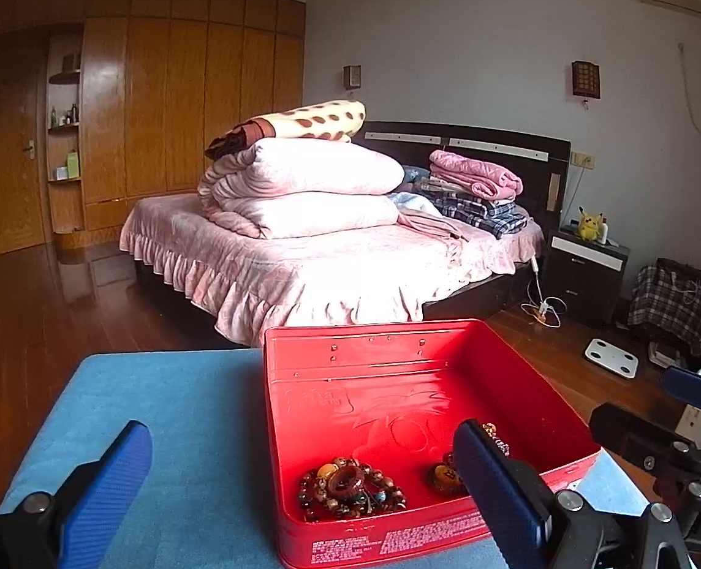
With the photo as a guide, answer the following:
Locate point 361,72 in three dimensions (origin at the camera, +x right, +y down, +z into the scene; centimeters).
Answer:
(15.7, -200.4, 316.5)

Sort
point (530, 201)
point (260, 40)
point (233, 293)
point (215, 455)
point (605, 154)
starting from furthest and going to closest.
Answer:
point (260, 40) > point (530, 201) > point (605, 154) > point (233, 293) > point (215, 455)

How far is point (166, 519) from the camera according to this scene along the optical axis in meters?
0.21

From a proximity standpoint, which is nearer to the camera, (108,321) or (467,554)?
(467,554)

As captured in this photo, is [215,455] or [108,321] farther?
[108,321]

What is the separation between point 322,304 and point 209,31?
3296mm

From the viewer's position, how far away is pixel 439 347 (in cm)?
42.9

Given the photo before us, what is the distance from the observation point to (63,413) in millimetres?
285

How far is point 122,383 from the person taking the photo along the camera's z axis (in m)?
0.35

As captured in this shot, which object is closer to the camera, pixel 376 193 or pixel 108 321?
pixel 376 193

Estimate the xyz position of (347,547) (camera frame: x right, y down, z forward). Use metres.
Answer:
(0.003, 0.153, 0.182)

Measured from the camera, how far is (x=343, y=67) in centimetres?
328.9

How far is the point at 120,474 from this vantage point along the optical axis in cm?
7.7

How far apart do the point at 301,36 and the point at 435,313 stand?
3.62 meters

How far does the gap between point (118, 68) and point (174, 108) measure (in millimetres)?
670

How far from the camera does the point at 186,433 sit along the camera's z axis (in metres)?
0.30

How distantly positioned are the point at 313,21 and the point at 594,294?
12.226 feet

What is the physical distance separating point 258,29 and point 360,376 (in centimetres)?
395.7

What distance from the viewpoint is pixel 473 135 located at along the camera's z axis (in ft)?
8.33

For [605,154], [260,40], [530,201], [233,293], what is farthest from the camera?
[260,40]

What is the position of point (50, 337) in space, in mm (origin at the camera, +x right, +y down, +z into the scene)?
(-1376, 222, 1323)

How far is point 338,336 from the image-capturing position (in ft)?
1.27

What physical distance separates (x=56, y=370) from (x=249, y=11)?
366.4 cm
